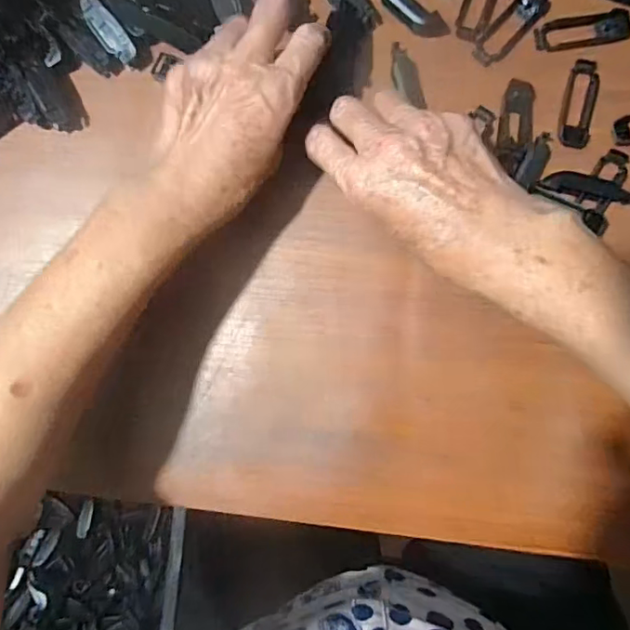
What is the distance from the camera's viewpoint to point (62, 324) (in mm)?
252

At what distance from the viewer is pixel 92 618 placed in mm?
763

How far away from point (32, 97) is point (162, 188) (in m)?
0.150

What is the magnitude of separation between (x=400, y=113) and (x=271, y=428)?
210 mm

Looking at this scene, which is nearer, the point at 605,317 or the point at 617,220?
the point at 605,317

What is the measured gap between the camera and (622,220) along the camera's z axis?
1.134 feet

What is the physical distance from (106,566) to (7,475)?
597 mm

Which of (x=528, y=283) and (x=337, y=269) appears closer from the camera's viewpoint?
(x=528, y=283)

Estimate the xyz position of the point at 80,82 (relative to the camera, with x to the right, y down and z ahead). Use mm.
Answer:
(-162, -161, 354)

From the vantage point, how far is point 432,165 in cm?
26.5

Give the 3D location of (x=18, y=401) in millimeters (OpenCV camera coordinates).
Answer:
(-135, 39, 241)

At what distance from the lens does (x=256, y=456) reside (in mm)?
355

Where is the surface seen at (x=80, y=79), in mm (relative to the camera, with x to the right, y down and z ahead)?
(-162, -163, 354)

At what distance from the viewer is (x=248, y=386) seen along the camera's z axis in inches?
13.99

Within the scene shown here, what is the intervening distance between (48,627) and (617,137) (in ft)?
2.949

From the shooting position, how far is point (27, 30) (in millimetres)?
325

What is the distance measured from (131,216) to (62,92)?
15.0 cm

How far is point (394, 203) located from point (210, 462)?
0.676 feet

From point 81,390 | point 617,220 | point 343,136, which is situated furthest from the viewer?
point 617,220

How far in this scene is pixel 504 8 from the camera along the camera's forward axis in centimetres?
34.0

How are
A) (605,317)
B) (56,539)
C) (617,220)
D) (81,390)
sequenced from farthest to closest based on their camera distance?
(56,539)
(617,220)
(81,390)
(605,317)

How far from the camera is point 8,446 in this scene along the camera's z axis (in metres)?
0.239

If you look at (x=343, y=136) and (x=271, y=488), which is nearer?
(x=343, y=136)
